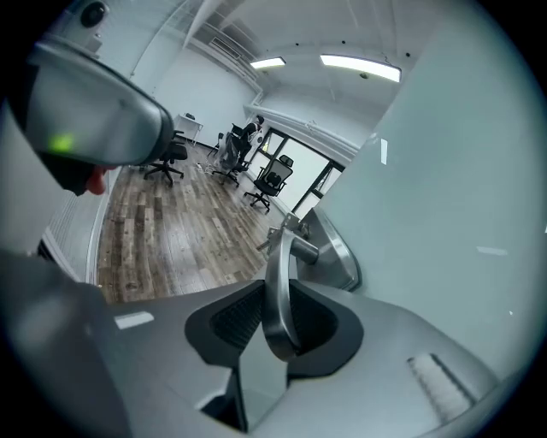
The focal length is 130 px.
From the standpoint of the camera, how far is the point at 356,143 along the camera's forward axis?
2.112 metres

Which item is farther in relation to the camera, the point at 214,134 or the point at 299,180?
the point at 214,134

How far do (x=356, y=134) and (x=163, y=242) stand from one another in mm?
3484

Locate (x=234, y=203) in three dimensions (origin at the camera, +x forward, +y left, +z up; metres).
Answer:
(2.266, 0.732, 0.235)

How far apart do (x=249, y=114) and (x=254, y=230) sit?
4.289m

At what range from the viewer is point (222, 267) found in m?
1.182

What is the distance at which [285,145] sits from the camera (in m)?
3.501

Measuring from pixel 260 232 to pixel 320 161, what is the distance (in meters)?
2.267

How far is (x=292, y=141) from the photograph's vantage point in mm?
3341

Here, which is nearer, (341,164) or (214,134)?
(341,164)

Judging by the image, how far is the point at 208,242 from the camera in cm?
131.1

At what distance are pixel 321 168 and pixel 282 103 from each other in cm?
231.8

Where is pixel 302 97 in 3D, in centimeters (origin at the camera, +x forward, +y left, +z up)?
(269.5, -72.8, 320.1)

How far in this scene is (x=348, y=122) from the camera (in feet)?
7.066

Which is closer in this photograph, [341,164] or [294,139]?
[341,164]

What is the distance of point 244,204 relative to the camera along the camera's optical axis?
2.430m

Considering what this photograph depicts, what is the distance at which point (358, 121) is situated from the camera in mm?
2022
